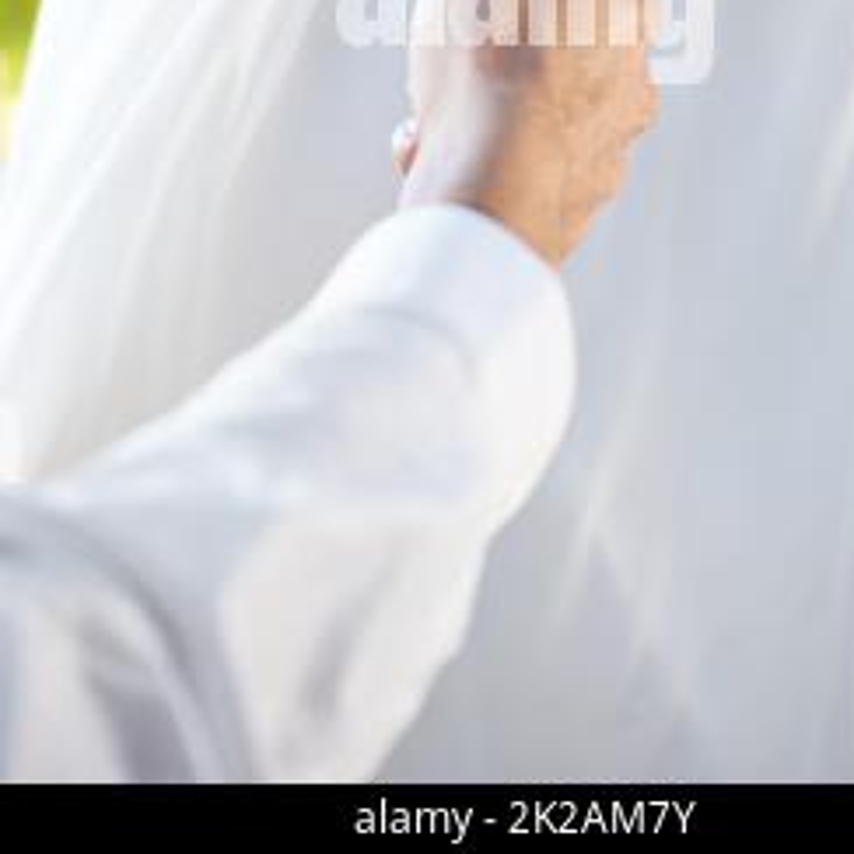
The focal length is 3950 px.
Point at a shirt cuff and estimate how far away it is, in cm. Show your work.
Pixel: (481, 323)
Edge pixels: (404, 211), (558, 442)
Size in pixels = √((558 - 404)² + (442 - 211)²) = 278 px
True size ≈ 9.5 cm
Depth = focal length × true size / size in pixels = 3950 × 9.5 / 278 = 135.0 cm
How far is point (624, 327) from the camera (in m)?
1.80
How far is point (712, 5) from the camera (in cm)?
186.3
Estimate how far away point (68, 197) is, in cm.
181.8
